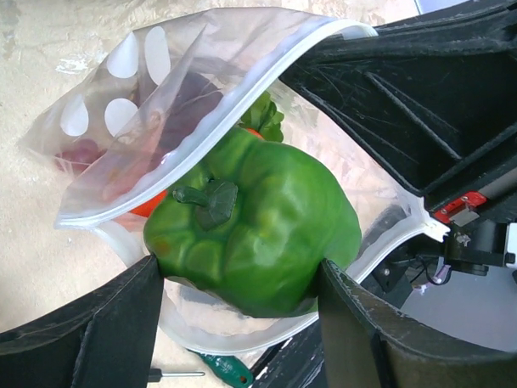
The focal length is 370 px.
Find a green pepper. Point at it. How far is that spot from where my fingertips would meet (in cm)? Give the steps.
Where the fingertips would meet: pixel (241, 265), depth ≈ 14.8 cm
Green pepper: pixel (253, 217), depth ≈ 12.2 cm
Ahead = object depth − fingertip depth = 12.2 − 14.8 = -2.6 cm
Right of the fingertips ≈ 0.5 cm
Down from the fingertips ≈ -2.0 cm
Total distance = √(ahead² + right² + down²) = √((-2.6)² + 0.5² + (-2.0)²) = 3.3 cm
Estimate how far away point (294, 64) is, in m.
0.146
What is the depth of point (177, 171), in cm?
12.0
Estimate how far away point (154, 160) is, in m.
0.127
